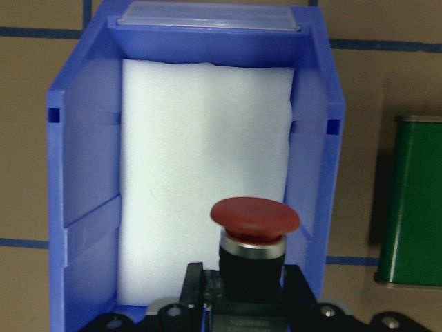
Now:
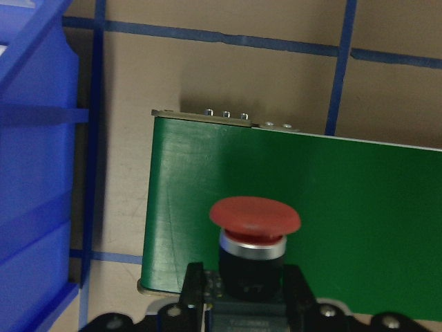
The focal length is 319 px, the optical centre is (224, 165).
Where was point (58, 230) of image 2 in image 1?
hidden
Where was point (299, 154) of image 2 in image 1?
out of view
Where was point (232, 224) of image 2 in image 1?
moved
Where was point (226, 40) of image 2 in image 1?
[427, 49]
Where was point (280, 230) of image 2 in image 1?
moved
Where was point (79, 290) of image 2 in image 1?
hidden
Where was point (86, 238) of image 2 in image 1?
hidden
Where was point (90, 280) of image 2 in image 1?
hidden
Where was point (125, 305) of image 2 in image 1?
hidden
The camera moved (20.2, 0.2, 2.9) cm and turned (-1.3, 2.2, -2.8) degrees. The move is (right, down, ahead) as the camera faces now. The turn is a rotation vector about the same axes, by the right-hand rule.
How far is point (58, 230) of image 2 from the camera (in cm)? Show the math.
In image 1: hidden, so can't triangulate
Depth ≈ 31.3 cm
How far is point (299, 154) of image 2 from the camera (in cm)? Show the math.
In image 1: out of view, so can't triangulate
Depth ≈ 25.9 cm
